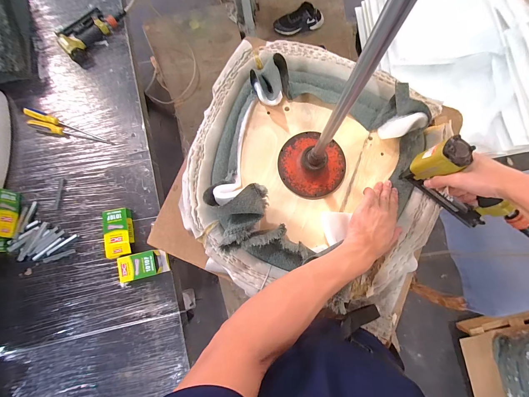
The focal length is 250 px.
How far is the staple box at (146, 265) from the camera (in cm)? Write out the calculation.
Edge pixels: (118, 272), (168, 258)
Physical size across the line of sight: about 16.2 cm
Apparent size = sqrt((168 - 118)^2 + (272 - 258)^2) = 52 px
Distance = focal length * physical size / apparent size = 250 * 16.2 / 52 = 77.9 cm
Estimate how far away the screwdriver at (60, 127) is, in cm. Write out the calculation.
Edge pixels: (22, 109), (112, 145)
Physical size across the line of sight: about 33.7 cm
Apparent size = sqrt((112 - 22)^2 + (145 - 109)^2) = 97 px
Distance = focal length * physical size / apparent size = 250 * 33.7 / 97 = 86.9 cm
